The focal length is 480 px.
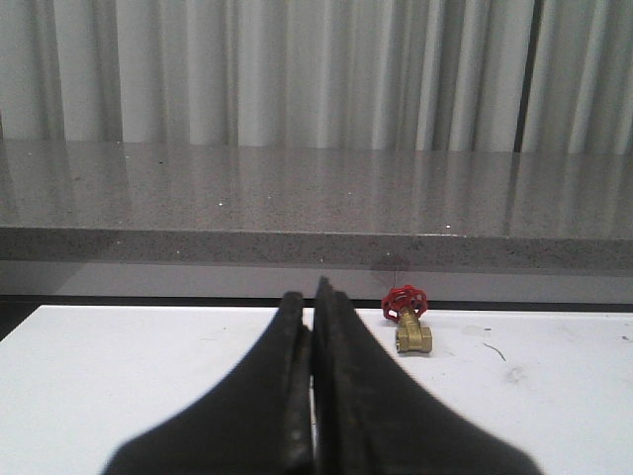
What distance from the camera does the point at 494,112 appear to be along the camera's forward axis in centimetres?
116.3

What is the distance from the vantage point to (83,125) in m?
1.154

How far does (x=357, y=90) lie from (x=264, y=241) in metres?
0.701

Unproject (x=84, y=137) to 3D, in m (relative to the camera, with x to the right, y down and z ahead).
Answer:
(-0.553, -0.186, 1.161)

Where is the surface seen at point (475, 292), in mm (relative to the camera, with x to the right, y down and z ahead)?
(191, 93, 587)

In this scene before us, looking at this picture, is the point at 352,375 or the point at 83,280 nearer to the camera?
the point at 352,375

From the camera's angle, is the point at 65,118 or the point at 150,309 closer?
the point at 150,309

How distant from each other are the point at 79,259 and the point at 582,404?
537 millimetres

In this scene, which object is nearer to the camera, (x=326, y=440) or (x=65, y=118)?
(x=326, y=440)

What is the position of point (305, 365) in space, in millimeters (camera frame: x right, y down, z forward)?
(-2, 30, 96)

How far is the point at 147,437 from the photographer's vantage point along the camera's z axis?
0.063 metres

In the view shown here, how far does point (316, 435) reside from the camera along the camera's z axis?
3.71 inches

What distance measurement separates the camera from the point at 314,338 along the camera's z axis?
0.118m

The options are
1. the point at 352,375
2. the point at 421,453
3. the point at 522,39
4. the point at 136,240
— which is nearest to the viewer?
the point at 421,453

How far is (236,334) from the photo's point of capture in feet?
1.700

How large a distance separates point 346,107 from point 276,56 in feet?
0.664

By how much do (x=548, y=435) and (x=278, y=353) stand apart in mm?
383

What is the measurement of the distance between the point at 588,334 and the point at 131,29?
1.058m

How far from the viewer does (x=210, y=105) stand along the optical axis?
115.9 centimetres

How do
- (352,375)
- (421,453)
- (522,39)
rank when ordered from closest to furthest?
1. (421,453)
2. (352,375)
3. (522,39)

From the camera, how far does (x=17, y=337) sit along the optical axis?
0.500m

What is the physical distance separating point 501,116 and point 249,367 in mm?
1194

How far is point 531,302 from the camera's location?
59.2 cm
